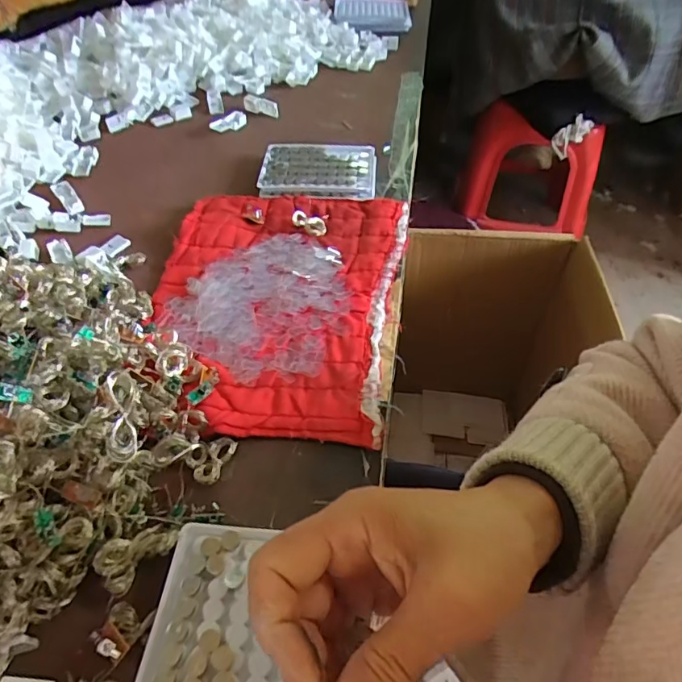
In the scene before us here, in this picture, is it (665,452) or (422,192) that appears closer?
(665,452)

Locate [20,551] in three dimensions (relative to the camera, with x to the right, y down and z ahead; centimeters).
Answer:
(-17.8, 11.7, 28.8)

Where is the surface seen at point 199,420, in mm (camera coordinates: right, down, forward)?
(-103, 58, 378)

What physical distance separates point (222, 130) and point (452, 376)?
74.9cm

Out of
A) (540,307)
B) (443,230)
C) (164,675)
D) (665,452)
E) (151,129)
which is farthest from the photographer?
(540,307)

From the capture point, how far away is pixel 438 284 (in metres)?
1.006

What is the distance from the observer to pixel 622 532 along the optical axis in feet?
0.759

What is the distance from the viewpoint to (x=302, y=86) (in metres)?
0.807

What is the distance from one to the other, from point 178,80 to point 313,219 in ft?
1.340

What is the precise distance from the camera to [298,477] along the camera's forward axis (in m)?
0.365

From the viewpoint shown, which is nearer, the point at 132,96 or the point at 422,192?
the point at 132,96

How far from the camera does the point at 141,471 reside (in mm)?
359

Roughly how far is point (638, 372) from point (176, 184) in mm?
545

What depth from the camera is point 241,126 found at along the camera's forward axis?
0.715 m

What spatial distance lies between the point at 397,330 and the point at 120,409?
0.232 meters

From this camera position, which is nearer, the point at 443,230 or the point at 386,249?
the point at 386,249

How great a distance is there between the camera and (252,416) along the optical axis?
15.42 inches

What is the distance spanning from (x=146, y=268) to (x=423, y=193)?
141.6cm

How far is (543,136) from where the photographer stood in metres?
1.337

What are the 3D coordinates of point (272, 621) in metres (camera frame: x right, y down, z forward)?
(-0.024, 0.099, 0.183)

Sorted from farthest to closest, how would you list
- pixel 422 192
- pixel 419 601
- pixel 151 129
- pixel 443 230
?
pixel 422 192
pixel 443 230
pixel 151 129
pixel 419 601

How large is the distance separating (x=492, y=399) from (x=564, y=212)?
533 mm

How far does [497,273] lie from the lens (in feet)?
3.146
